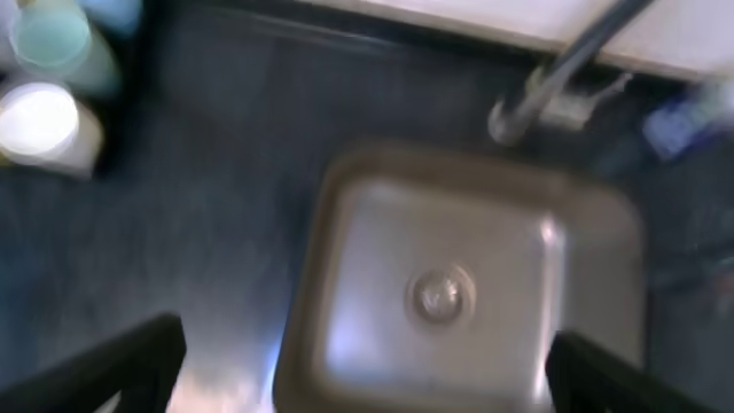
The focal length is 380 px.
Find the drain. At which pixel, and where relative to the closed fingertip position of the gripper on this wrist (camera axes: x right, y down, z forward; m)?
(439,294), offset (0.088, 0.065, 0.347)

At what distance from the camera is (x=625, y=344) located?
1.455ft

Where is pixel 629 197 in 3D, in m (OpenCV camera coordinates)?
(0.337, -0.016, 0.477)

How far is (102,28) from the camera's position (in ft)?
1.38

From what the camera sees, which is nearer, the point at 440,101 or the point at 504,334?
the point at 504,334

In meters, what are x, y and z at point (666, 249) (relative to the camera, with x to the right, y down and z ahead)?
(0.378, 0.049, 0.467)

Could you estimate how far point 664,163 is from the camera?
0.49 m

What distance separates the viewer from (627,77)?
0.47 meters

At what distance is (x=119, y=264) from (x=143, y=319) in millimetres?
70

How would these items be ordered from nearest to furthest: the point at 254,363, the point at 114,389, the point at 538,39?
the point at 114,389 → the point at 254,363 → the point at 538,39

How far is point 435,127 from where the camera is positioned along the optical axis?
47.3 cm

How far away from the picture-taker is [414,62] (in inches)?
19.15

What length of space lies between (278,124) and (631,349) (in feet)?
1.65

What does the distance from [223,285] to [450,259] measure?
26.7cm

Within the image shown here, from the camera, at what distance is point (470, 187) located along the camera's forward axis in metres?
0.48

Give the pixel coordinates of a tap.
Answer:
[574,57]

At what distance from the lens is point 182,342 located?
96 millimetres

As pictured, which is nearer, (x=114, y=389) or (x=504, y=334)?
(x=114, y=389)

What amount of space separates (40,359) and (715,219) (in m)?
0.82
